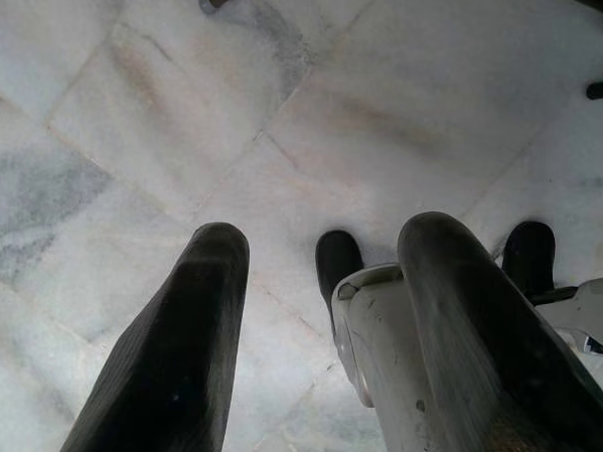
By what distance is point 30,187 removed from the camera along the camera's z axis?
0.63m

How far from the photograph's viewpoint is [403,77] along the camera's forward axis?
60.7 centimetres

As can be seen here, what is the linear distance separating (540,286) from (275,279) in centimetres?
38.0

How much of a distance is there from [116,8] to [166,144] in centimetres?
21.9

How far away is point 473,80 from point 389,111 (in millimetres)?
133

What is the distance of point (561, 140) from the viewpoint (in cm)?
60.9

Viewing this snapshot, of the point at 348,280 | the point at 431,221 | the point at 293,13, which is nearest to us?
the point at 431,221

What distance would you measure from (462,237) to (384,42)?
0.59 m

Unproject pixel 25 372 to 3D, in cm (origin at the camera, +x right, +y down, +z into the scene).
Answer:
(-44.5, 23.7, 65.3)

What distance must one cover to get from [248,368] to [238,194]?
27.2cm

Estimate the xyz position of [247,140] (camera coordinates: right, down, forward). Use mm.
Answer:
(-82, -129, 617)

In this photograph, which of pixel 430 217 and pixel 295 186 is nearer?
pixel 430 217

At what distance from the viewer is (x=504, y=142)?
61.0 centimetres

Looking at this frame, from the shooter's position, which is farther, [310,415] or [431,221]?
[310,415]

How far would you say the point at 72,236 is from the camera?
0.64 m

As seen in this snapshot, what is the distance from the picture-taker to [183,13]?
1.988 ft

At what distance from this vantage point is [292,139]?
616mm

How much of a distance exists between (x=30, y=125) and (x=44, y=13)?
175 mm

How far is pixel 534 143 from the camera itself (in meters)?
0.61

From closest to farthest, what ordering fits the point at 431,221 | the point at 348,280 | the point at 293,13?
the point at 431,221, the point at 348,280, the point at 293,13

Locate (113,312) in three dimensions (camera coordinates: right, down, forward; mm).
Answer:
(-297, 137, 642)

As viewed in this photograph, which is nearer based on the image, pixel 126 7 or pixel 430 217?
pixel 430 217

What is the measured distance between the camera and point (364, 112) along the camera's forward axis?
2.007 ft
